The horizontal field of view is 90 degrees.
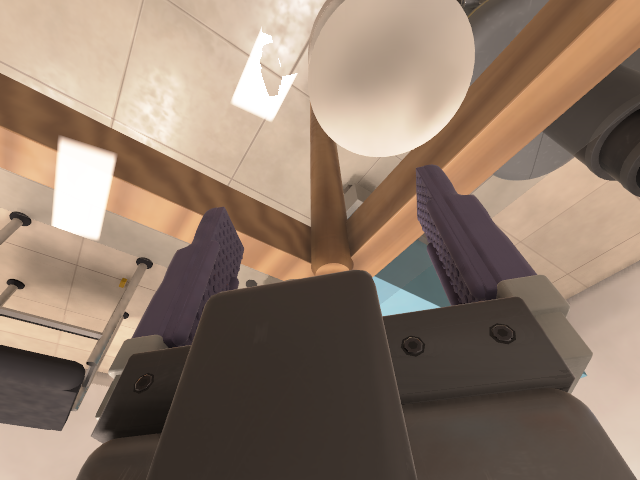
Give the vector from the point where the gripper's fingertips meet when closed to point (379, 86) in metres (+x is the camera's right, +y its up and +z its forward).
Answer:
(0.032, 0.071, 0.020)

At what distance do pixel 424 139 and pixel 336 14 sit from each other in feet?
0.282

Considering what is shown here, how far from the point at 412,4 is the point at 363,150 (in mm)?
77

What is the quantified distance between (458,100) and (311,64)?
0.283ft

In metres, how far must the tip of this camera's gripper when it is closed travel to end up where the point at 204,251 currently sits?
0.059

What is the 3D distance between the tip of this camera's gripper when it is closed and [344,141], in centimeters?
6.4

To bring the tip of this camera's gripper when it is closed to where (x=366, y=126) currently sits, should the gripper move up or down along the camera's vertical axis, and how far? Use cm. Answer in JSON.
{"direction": "up", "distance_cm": 5.4}

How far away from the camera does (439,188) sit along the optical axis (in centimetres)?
12.6

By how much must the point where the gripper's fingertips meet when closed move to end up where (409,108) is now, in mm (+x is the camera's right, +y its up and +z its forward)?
(51, 62, 28)

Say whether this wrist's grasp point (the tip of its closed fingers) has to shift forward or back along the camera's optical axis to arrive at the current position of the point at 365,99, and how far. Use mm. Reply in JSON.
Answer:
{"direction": "forward", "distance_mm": 24}

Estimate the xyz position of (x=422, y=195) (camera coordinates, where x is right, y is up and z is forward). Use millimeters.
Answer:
(44, 19, 138)

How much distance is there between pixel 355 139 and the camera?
19.8cm

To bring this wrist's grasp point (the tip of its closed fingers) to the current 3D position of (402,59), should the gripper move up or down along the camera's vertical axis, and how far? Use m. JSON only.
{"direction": "up", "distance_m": 0.081}

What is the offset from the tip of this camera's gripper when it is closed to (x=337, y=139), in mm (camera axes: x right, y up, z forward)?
(9, 48, 40)

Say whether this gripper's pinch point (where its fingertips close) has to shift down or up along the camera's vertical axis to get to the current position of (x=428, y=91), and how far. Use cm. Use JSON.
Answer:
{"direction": "up", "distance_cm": 6.9}

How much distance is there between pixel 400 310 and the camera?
93.1 cm

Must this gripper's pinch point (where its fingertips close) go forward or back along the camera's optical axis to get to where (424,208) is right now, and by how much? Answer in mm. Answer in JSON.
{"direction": "back", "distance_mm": 20}

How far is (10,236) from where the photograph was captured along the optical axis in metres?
1.327

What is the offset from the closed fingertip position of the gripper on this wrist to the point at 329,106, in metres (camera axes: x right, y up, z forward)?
(0.004, 0.063, 0.026)

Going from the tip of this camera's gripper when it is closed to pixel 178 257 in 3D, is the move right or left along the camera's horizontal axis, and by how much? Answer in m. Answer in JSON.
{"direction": "left", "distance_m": 0.058}
